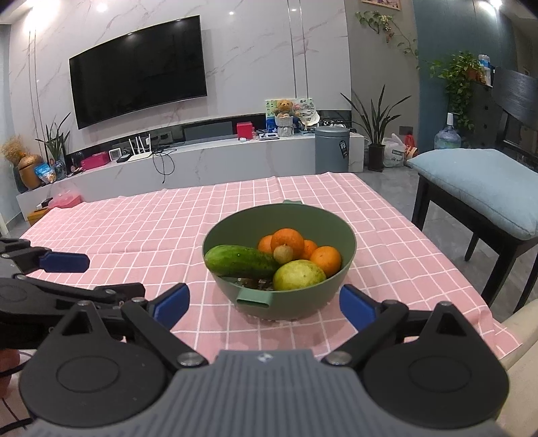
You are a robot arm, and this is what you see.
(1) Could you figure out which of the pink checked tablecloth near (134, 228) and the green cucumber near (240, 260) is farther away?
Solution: My answer is the pink checked tablecloth.
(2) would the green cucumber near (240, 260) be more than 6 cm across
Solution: No
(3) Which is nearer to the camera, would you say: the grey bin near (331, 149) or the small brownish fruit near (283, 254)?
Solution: That would be the small brownish fruit.
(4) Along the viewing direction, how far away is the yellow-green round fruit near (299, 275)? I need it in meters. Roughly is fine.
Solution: Roughly 0.28 m from the viewpoint.
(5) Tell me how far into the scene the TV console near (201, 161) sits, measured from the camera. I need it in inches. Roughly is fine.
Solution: Approximately 71 in.
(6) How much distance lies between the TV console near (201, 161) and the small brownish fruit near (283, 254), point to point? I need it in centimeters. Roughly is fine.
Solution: Just about 165 cm.
